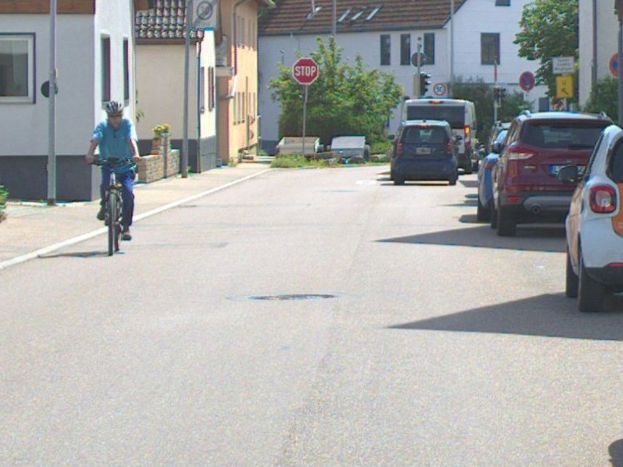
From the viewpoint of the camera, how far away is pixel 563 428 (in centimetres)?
1405

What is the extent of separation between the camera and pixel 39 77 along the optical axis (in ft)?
177

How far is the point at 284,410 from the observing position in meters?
14.8

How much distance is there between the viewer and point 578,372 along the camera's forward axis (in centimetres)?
1706

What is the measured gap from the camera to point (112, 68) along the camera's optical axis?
5345 centimetres

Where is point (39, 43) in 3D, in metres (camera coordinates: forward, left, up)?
(53.86, 5.22, 3.61)

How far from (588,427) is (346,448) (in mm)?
1521

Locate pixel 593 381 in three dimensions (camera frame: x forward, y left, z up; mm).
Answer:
(16639, -1673, -868)

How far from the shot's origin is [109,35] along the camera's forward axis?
5340 centimetres

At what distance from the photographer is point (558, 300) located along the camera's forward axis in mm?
23940

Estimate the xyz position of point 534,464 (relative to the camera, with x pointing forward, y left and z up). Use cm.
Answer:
(1252, -99, -102)

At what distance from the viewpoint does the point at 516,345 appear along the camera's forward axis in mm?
18973

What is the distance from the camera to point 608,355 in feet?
60.8
